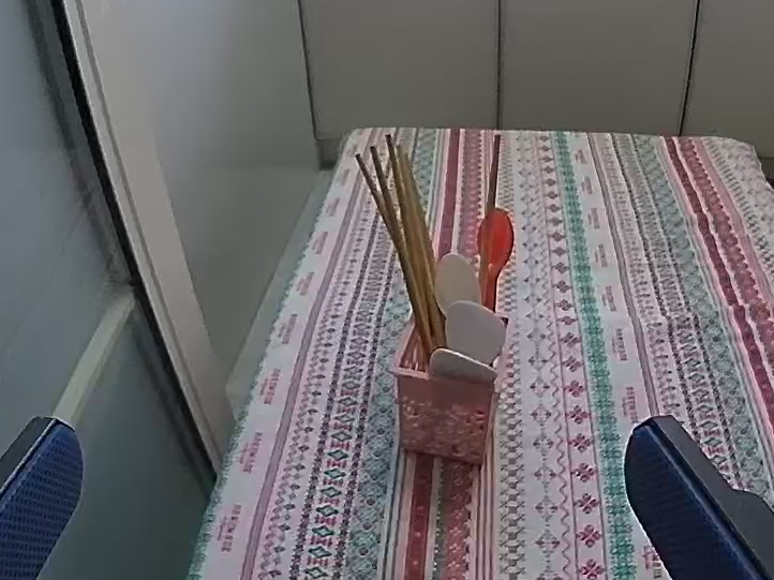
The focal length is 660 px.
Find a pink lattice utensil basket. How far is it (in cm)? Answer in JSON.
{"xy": [445, 418], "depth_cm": 46.6}
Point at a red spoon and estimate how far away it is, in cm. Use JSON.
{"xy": [499, 229], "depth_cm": 46.7}
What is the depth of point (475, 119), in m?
1.378
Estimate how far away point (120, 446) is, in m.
0.470
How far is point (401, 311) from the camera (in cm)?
64.0
